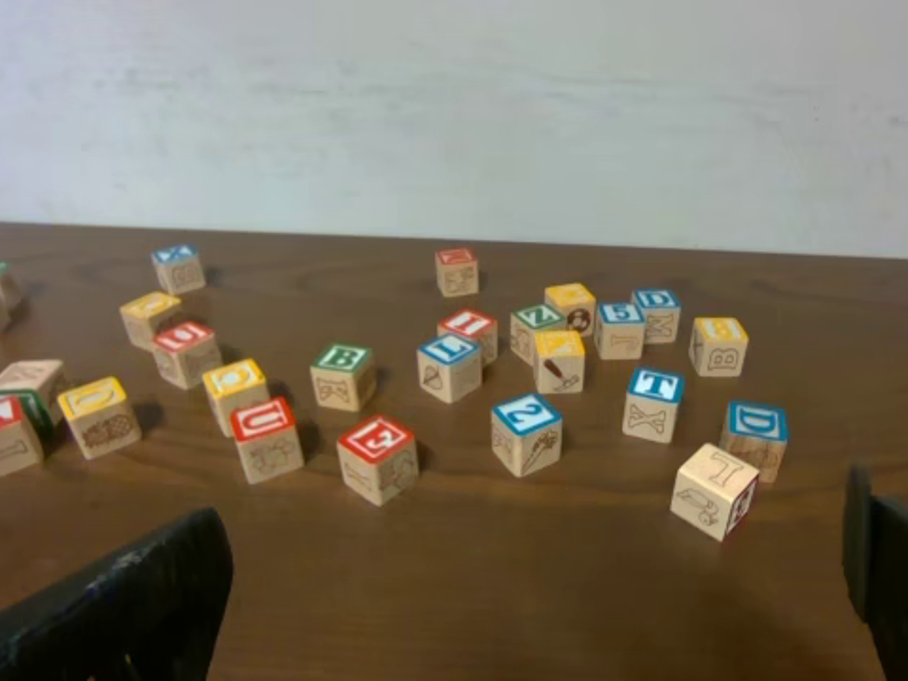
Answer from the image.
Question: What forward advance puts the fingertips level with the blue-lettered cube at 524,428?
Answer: 20.6 centimetres

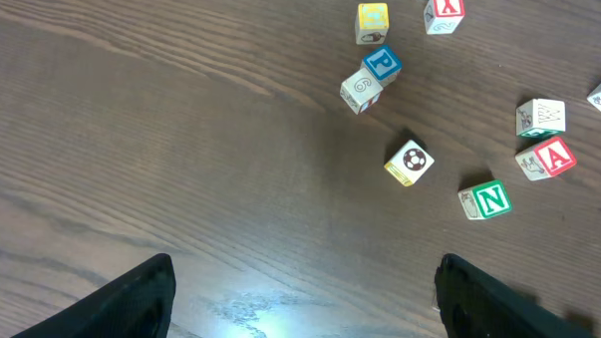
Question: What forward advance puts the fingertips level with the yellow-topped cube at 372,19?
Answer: 29.5 centimetres

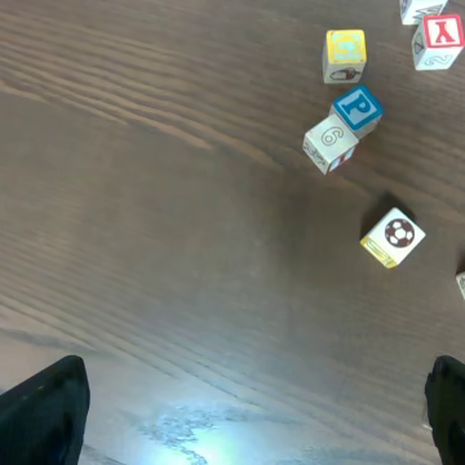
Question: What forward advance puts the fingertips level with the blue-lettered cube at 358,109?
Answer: 26.0 centimetres

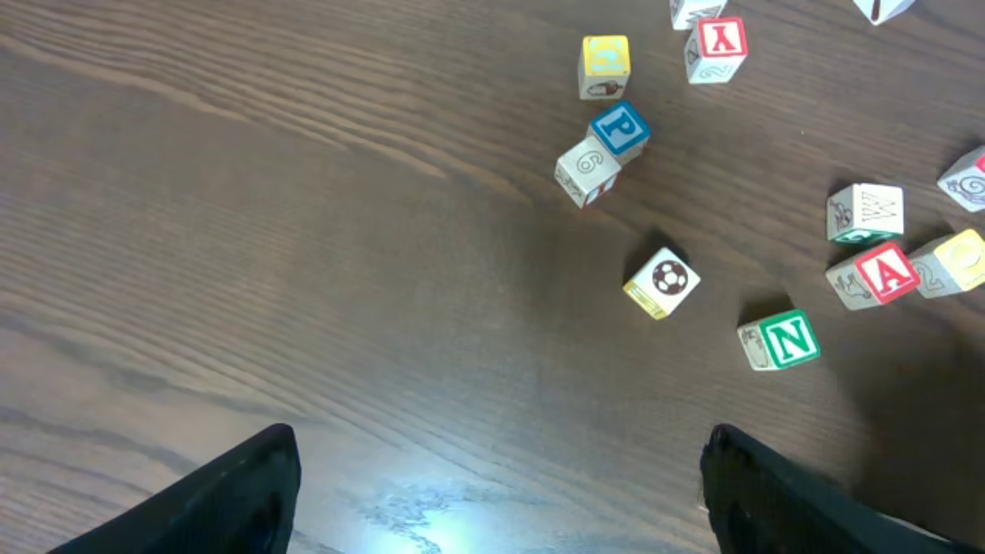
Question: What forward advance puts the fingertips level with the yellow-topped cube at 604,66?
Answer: 29.1 centimetres

